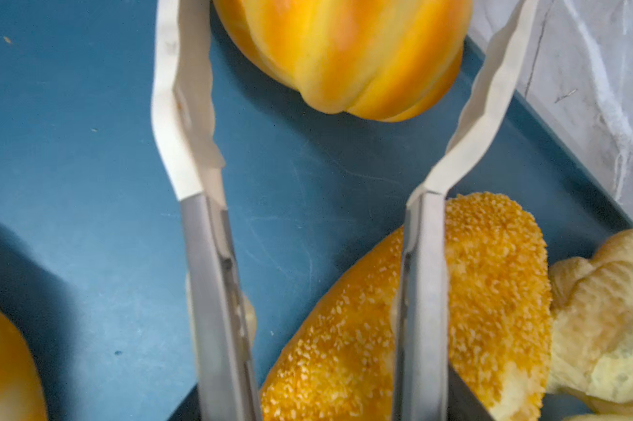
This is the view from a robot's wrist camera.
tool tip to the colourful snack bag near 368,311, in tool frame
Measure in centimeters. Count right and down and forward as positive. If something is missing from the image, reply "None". None
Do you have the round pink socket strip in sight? no
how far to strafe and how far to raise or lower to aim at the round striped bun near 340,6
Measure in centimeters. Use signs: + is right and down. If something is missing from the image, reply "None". (+0.4, -8.8)
